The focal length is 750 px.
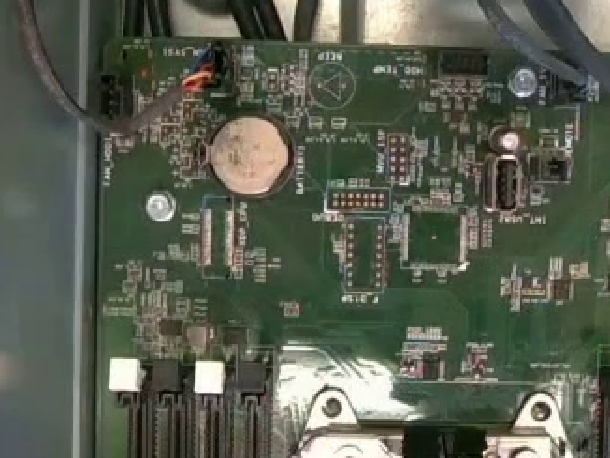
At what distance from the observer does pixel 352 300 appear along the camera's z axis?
199mm

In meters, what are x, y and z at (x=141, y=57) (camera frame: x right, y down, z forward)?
(-0.042, -0.045, 0.198)

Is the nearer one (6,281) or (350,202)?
(6,281)

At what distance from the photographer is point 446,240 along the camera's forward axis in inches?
7.69

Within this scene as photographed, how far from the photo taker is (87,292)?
20.2 centimetres

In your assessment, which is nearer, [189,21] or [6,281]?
[6,281]

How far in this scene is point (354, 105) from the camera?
0.194 m

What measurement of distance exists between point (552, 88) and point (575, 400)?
8.4 centimetres

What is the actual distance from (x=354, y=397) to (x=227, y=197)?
0.063 meters

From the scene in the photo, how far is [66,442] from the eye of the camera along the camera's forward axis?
198mm

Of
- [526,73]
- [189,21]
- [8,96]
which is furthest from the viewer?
[189,21]

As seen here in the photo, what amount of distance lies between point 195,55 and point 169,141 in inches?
0.93

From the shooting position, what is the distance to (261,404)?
201 millimetres

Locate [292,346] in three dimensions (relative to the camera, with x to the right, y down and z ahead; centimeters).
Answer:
(-0.3, 3.1, 20.2)

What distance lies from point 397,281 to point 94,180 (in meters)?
0.084

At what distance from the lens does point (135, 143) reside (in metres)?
0.201

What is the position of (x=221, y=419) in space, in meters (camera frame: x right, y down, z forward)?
(-0.021, 0.050, 0.203)

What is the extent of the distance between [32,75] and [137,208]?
0.047 m

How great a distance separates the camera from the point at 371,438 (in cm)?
19.6

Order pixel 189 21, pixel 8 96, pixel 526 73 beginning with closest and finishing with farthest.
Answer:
pixel 8 96 < pixel 526 73 < pixel 189 21

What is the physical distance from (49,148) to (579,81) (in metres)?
0.122

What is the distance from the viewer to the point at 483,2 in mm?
134

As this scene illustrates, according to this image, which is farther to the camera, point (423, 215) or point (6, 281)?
point (423, 215)
